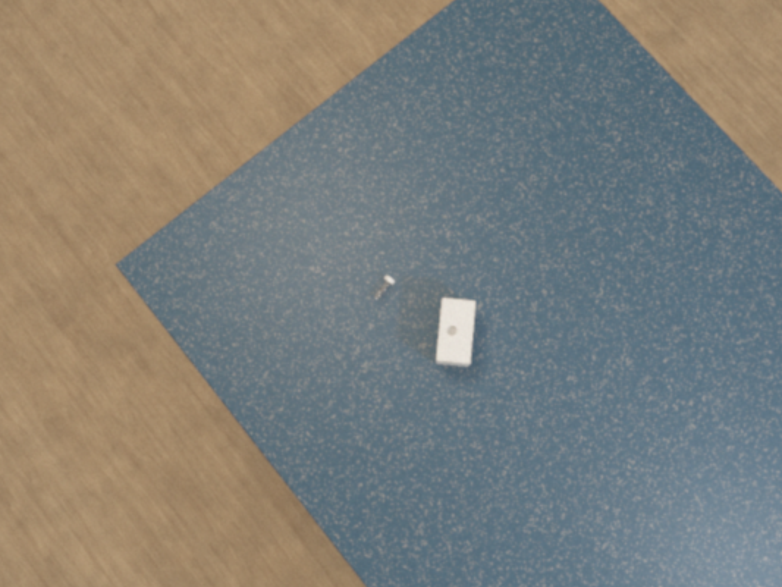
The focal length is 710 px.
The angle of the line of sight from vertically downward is 11°.
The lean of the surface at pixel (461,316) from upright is 90°.
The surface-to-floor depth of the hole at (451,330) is 7 mm.
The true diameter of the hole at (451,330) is 11 mm.
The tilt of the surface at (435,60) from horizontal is 0°.
